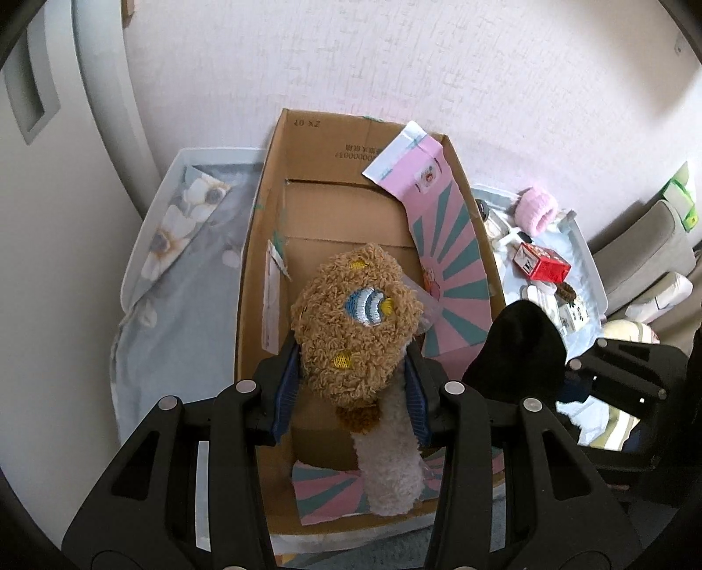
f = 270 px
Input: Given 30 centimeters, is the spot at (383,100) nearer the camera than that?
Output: yes
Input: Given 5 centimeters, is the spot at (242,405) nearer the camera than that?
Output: no
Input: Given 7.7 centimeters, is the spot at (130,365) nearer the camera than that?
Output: no
